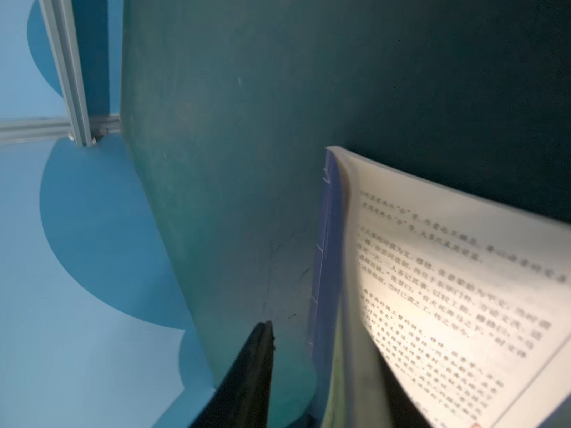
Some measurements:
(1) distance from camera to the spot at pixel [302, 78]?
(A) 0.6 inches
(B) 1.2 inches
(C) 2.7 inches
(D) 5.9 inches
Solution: (D)
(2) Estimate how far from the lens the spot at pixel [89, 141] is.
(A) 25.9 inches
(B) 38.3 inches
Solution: (A)
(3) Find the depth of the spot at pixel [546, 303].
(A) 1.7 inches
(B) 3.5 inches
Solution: (B)
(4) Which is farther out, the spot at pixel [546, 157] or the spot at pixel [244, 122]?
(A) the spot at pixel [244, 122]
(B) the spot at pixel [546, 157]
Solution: (A)
